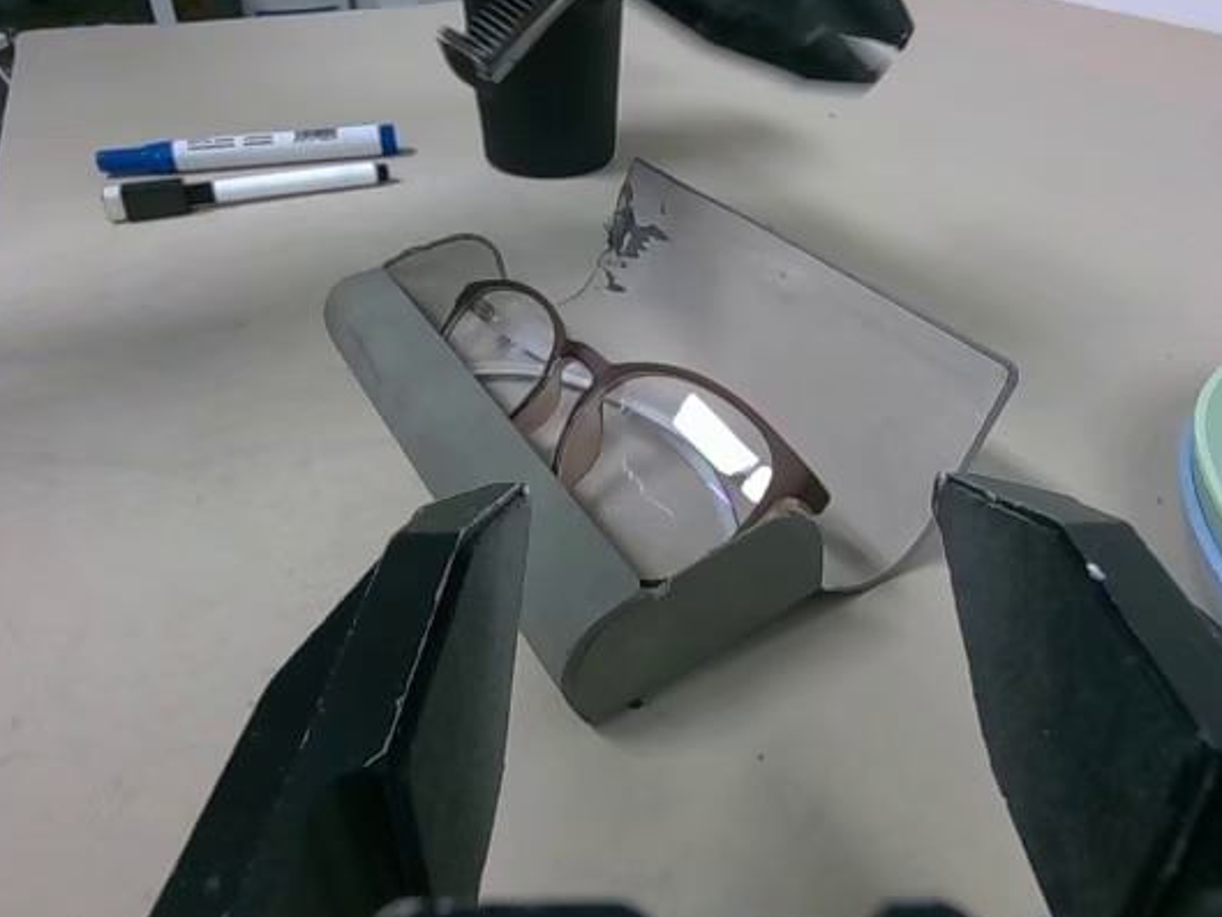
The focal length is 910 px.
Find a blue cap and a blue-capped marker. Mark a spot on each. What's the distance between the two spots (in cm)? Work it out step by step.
Blue cap: pixel (135, 160), depth ~ 35.1 cm
Blue-capped marker: pixel (370, 139), depth ~ 39.5 cm
Gap in the image plane ~ 8.3 cm
Depth gap = 39.5 - 35.1 = 4.4 cm
Straight-line distance = sqrt(gap in the image plane**2 + depth gap**2) = sqrt(8.3**2 + 4.4**2) = 9.4 cm
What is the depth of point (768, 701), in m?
0.17
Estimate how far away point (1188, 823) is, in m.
0.06
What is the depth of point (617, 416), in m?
0.22
